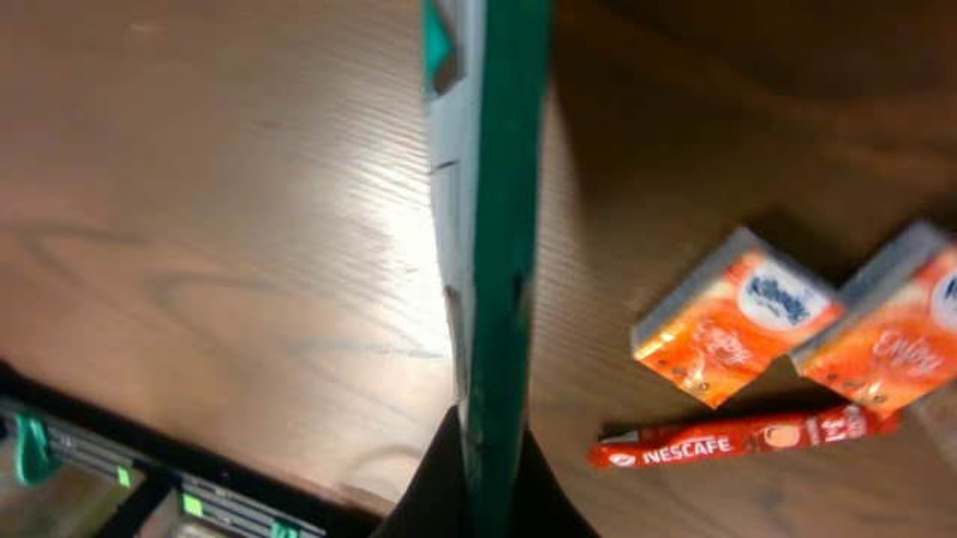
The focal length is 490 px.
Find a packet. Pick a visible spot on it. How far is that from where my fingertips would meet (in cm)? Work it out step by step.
Where the fingertips would meet: pixel (473, 445), depth ≈ 9.5 cm
Packet: pixel (749, 307), depth ≈ 19.7 cm
Ahead = object depth − fingertip depth = 19.7 − 9.5 = 10.2 cm
Right of the fingertips ≈ 11.3 cm
Down from the fingertips ≈ -1.8 cm
Total distance = √(ahead² + right² + down²) = √(10.2² + 11.3² + (-1.8)²) = 15.3 cm
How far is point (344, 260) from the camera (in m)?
0.269
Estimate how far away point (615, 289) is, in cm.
23.9
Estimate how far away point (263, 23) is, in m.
0.212
